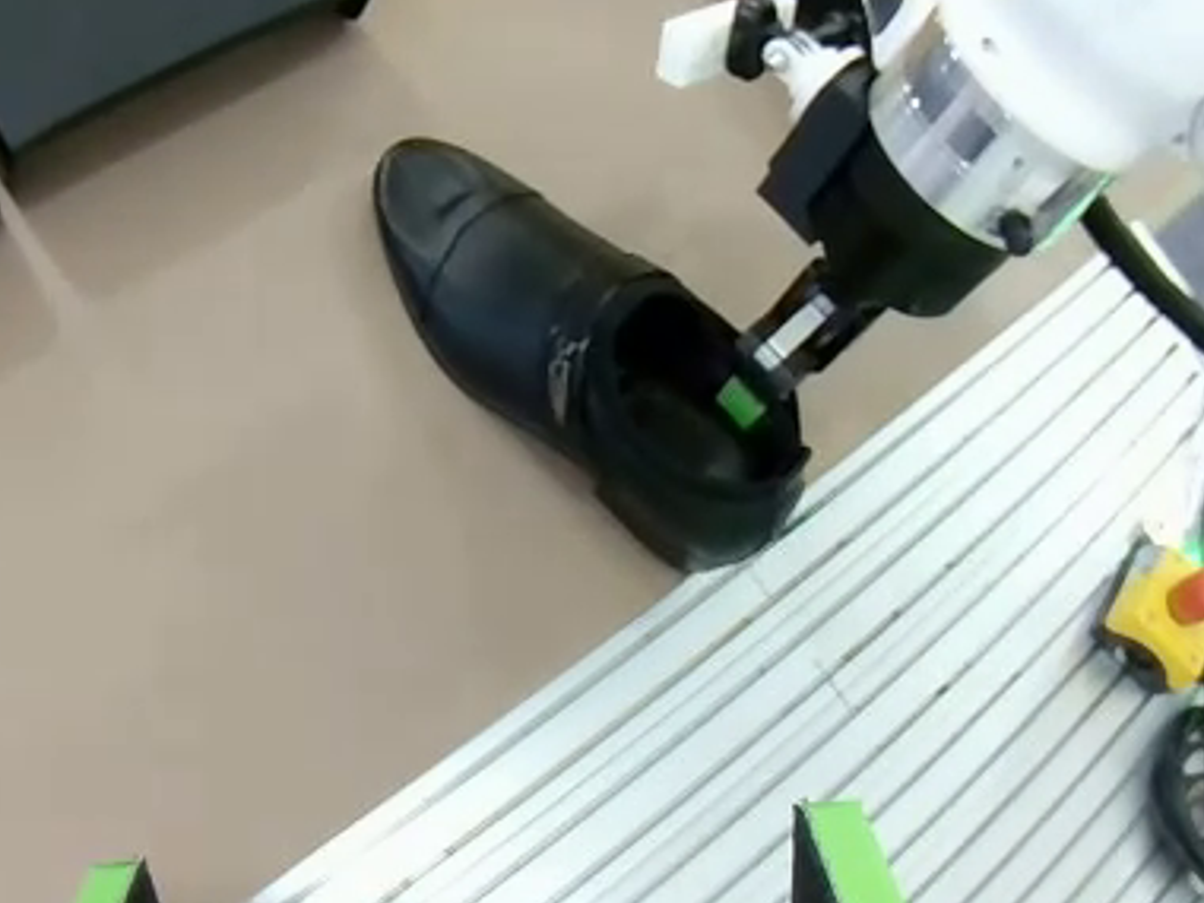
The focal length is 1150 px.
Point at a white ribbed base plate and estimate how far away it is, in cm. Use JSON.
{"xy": [578, 872], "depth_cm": 65.5}
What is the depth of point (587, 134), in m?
0.626
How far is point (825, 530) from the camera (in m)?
0.739
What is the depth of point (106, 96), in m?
0.512
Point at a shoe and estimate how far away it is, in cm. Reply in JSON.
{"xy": [559, 327], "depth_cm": 50.8}
